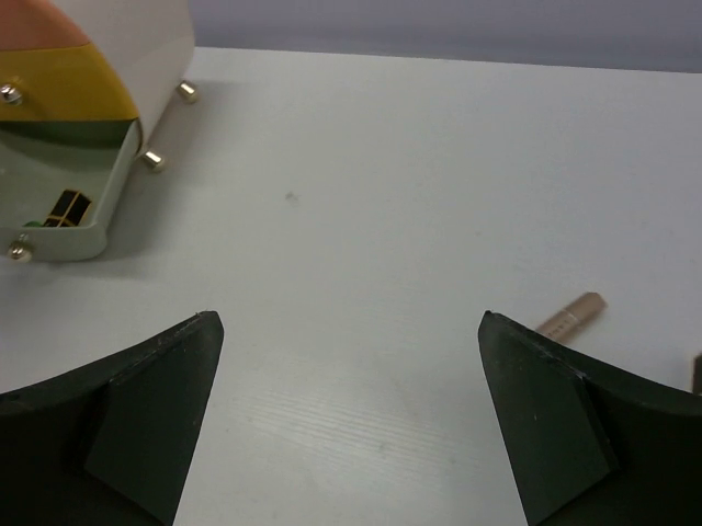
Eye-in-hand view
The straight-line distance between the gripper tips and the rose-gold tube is 0.26 m.
